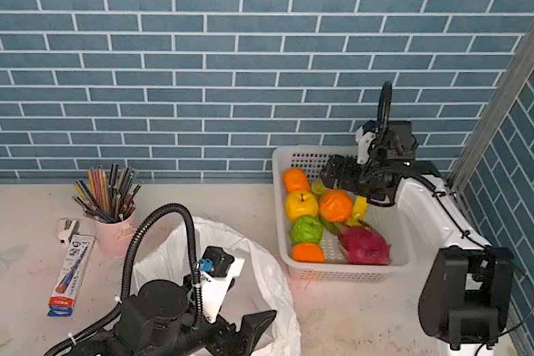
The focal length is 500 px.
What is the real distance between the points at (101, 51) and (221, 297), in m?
0.619
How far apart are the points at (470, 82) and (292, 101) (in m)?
0.374
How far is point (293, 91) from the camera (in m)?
1.074
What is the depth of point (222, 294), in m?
0.626
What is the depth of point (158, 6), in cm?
93.1
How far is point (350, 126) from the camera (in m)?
1.147
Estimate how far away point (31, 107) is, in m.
1.105
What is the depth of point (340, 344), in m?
0.967
